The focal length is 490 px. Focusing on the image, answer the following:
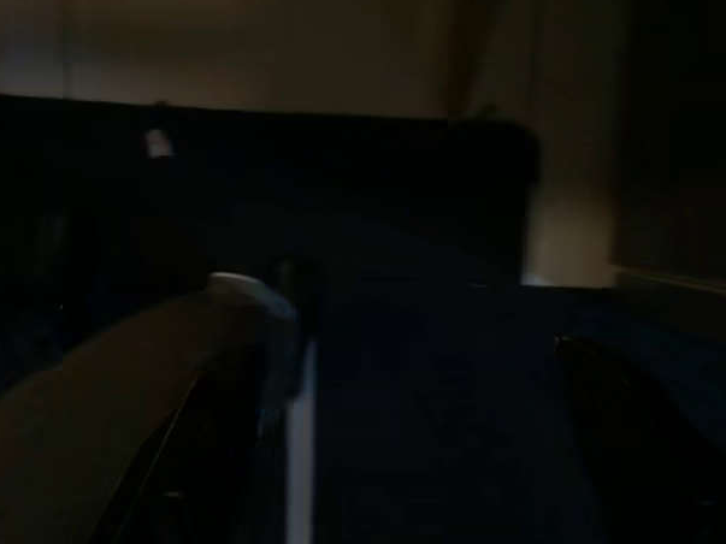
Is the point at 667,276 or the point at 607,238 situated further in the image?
the point at 607,238

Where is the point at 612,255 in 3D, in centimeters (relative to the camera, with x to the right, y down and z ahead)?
(30.5, -2.0, 59.2)

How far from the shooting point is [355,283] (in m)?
0.596

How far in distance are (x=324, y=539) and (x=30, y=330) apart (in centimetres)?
44.3

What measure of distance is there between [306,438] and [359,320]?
0.164 metres

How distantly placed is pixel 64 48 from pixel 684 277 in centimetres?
72.5

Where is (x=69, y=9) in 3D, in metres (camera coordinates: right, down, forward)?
(-0.345, -0.309, 0.577)

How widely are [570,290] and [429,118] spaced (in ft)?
0.890

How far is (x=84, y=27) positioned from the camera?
0.579 m

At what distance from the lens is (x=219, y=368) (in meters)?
0.092

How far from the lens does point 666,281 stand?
0.493 metres

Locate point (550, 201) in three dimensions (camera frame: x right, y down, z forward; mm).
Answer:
(228, -85, 587)

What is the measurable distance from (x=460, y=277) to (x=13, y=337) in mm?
539

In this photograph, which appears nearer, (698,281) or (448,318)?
(698,281)

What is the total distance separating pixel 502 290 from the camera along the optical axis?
0.598m

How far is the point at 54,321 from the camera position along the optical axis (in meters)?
0.585

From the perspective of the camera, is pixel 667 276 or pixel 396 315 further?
pixel 396 315

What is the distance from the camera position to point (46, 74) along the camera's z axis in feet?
1.916

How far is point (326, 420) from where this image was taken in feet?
2.012

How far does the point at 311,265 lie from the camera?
23.35 inches
